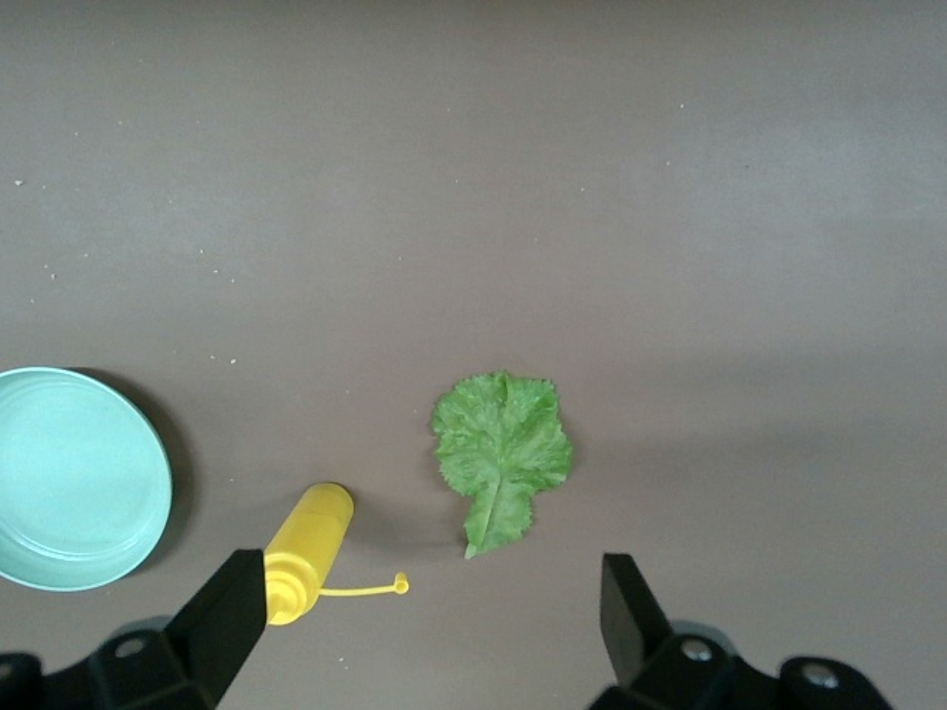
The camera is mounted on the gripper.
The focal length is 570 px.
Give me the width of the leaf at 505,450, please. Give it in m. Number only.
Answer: 0.111
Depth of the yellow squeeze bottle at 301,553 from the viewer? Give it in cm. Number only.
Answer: 38.7
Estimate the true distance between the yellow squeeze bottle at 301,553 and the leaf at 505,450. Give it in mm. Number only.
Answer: 189
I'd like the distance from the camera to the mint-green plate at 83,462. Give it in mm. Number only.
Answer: 498
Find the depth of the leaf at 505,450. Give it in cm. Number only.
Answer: 49.7
